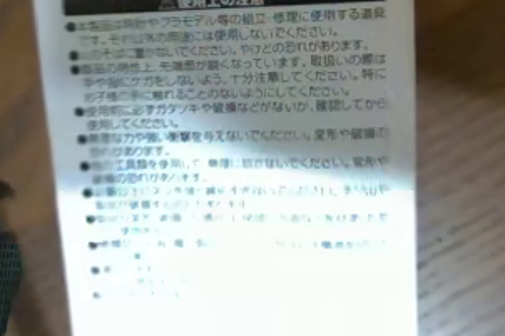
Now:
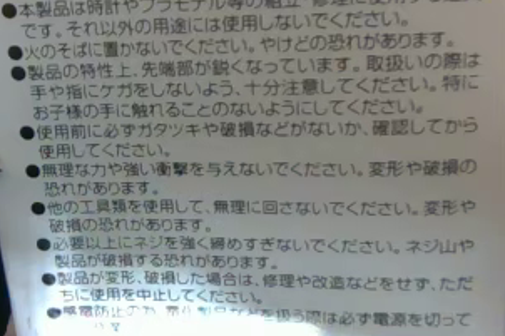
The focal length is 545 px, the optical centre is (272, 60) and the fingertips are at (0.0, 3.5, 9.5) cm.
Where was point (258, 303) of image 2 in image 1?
[240, 236]
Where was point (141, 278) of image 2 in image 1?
[156, 218]
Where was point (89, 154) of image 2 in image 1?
[122, 126]
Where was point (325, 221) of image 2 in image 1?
[285, 173]
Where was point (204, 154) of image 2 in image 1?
[202, 125]
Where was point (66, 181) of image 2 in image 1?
[105, 146]
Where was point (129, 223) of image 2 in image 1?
[149, 176]
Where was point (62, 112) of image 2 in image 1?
[104, 97]
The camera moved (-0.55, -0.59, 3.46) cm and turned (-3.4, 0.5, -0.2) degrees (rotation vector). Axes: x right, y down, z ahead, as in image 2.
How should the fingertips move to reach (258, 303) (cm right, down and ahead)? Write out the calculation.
Match in image 1: (240, 236)
Lens distortion: small
Corrected for the turn = (240, 236) rotated by (3.4, -0.5, 0.2) degrees = (235, 201)
Parallax in y = 201 - 303 = -102 px
Pixels from centre = 201 - 60 = 141 px
Depth = (focal length * move down - pixels from centre * move ahead) / parallax = (545 * (-0.59) - 141 * 3.46) / (-102) = (-321.55 - 487.86) / (-102) = -809.41 / (-102) = 7.9 cm
Right of the camera = (x - centre x) * depth / focal length = (258 - 272) * 7.9 / 545 = -0.2 cm
Down from the camera = (y - centre y) * depth / focal length = (303 - 60) * 7.9 / 545 = 3.5 cm
From the fingertips = (right, down, depth) - fingertips = (-0.2, 3.5, 7.9) - (0.0, 3.5, 9.5) = (-0.2, 0.0, -1.6) cm
If I closed now, would that point be between the fingertips? yes
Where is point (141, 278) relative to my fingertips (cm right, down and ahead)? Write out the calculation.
Match in image 1: (156, 218)
Lens distortion: small
Corrected for the turn = (156, 218) rotated by (3.4, -0.5, 0.2) degrees = (152, 183)
Parallax in y = 183 - 278 = -95 px
Pixels from centre = 183 - 60 = 123 px
Depth = (focal length * move down - pixels from centre * move ahead) / parallax = (545 * (-0.59) - 123 * 3.46) / (-95) = (-321.55 - 425.58) / (-95) = -747.13 / (-95) = 7.9 cm
Right of the camera = (x - centre x) * depth / focal length = (141 - 272) * 7.9 / 545 = -1.9 cm
Down from the camera = (y - centre y) * depth / focal length = (278 - 60) * 7.9 / 545 = 3.2 cm
From the fingertips = (right, down, depth) - fingertips = (-1.9, 3.2, 7.9) - (0.0, 3.5, 9.5) = (-1.9, -0.3, -1.6) cm
If I closed now, would that point be between the fingertips? yes
